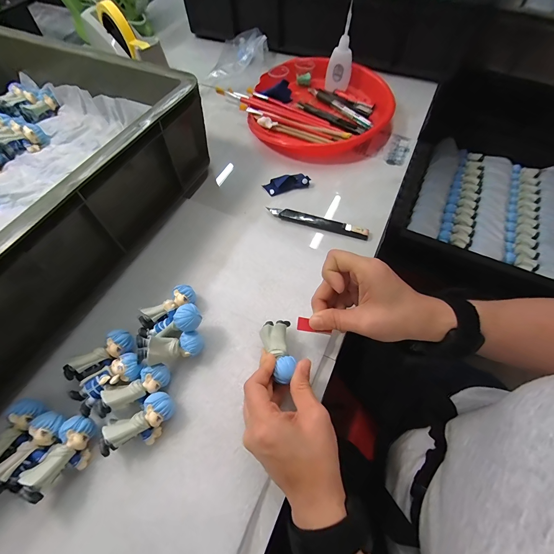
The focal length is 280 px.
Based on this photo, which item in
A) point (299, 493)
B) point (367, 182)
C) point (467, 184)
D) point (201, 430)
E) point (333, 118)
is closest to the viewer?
point (299, 493)

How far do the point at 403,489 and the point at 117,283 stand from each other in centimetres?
43.2

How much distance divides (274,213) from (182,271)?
145 mm

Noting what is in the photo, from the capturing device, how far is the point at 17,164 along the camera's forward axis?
41.4cm

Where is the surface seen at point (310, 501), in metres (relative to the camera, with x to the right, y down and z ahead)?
(0.025, 0.168, 0.212)

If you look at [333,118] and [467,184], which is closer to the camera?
[333,118]

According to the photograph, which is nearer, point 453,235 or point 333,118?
point 333,118

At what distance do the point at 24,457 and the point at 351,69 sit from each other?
2.245 ft

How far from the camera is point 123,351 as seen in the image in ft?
0.946

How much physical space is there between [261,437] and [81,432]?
0.166 metres

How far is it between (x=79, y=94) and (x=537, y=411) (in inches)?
26.29

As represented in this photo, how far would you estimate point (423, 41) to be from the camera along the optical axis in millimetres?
517

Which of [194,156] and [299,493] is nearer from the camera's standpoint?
[299,493]

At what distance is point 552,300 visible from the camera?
0.276 m

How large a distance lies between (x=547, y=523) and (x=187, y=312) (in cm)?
29.2

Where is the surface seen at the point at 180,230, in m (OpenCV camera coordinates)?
(-0.134, -0.064, 0.393)

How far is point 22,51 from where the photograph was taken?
1.423 ft

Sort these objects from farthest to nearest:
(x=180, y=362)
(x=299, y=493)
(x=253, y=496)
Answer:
(x=180, y=362) > (x=253, y=496) > (x=299, y=493)

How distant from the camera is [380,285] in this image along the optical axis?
0.798ft

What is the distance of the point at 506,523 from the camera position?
7.05 inches

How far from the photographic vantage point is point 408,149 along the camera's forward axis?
461mm

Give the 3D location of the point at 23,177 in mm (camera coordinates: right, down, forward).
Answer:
(-358, -140, 401)

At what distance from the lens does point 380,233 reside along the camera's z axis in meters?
0.380
